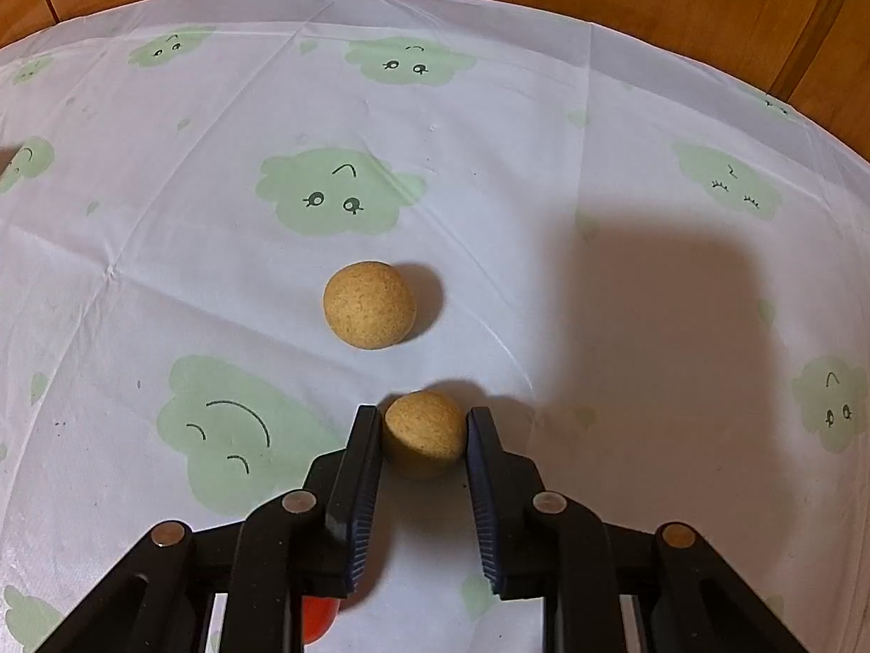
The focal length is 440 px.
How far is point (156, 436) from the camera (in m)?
0.117
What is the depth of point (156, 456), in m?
0.114
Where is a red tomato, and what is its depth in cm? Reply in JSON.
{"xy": [319, 613], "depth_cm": 8.3}
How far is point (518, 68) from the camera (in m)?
0.198
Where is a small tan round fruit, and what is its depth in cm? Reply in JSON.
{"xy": [367, 300], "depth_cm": 11.9}
